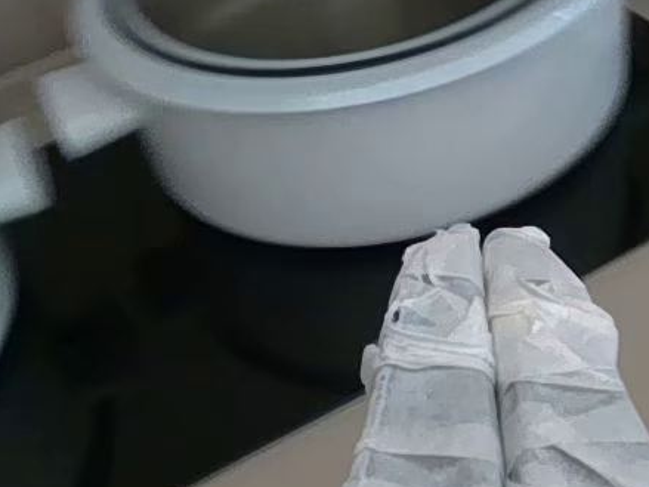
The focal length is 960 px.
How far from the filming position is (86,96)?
0.579 metres

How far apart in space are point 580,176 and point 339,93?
0.174 metres

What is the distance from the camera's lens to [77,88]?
58.5cm

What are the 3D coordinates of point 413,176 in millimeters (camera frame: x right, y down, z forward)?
(48, -35, 518)

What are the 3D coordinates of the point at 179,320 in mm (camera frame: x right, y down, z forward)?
(-80, 44, 542)

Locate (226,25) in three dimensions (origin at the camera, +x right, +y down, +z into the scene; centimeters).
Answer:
(-6.9, -15.7, 72.3)

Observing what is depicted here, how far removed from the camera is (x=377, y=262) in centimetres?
54.1

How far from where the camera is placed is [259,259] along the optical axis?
0.565 meters

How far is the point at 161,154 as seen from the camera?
22.95 inches

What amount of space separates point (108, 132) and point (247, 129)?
10.6cm

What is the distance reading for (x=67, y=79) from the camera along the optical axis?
0.593 meters

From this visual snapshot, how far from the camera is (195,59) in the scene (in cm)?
52.7

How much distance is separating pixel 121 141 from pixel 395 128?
25.9cm

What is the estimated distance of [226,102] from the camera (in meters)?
0.491

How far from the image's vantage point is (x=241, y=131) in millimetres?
514
